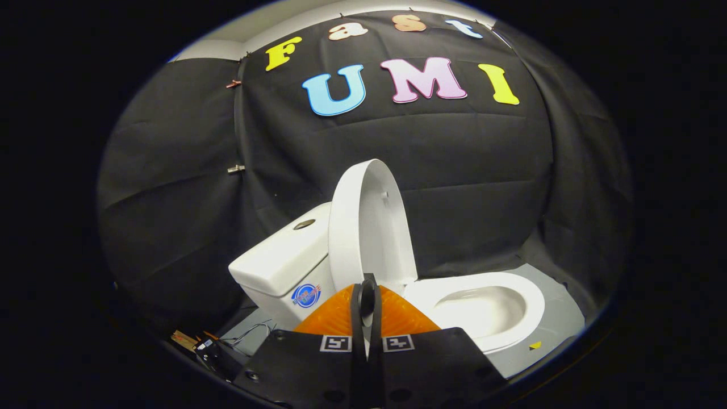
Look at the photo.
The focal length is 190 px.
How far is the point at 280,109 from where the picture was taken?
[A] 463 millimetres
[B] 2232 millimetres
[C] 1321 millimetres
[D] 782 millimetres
[D] 782 millimetres
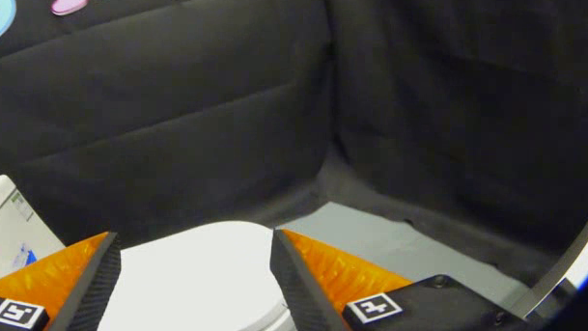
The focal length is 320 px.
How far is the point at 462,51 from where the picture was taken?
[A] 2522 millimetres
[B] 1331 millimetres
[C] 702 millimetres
[C] 702 millimetres
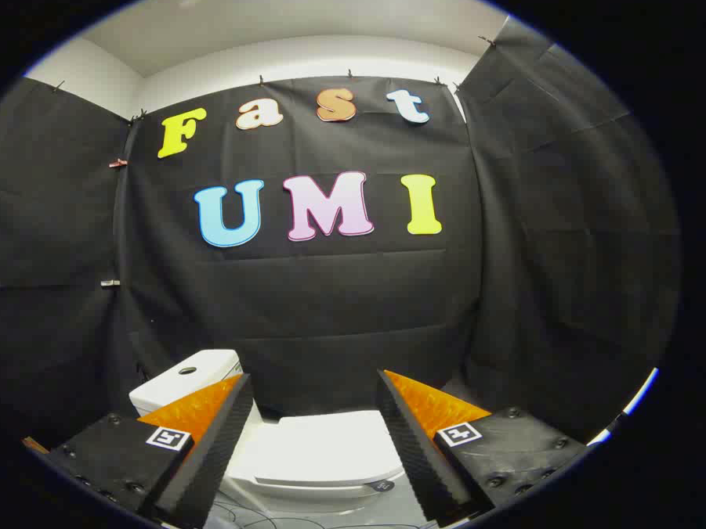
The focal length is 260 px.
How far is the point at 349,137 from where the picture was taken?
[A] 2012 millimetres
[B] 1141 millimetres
[B] 1141 millimetres
